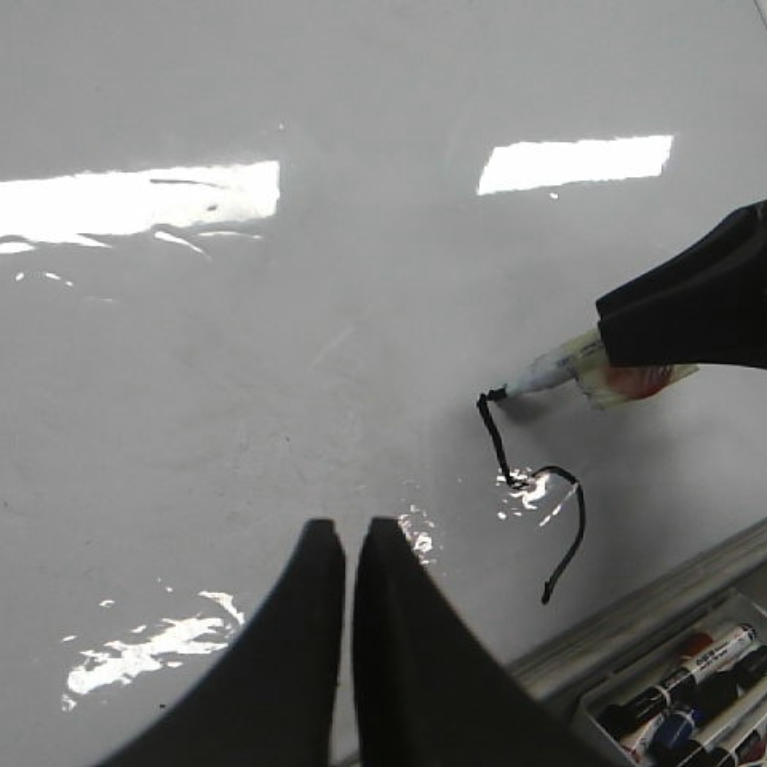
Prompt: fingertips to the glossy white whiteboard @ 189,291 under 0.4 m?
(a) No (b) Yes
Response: b

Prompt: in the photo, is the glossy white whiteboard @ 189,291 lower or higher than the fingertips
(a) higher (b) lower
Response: a

